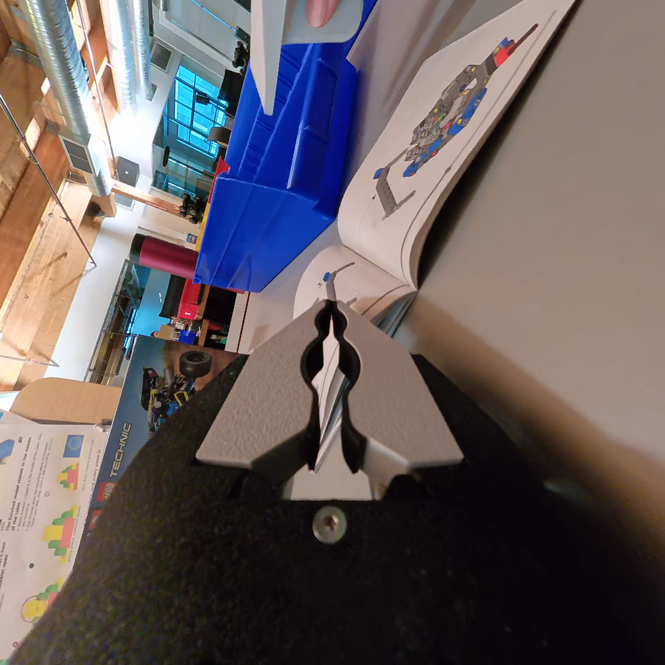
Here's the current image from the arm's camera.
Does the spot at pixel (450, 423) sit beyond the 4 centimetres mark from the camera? Yes
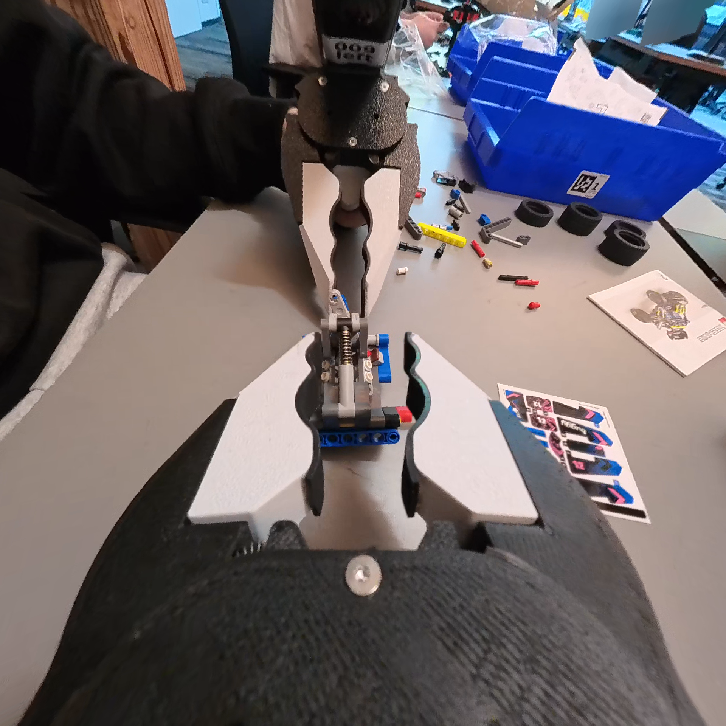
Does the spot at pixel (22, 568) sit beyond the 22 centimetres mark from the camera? No
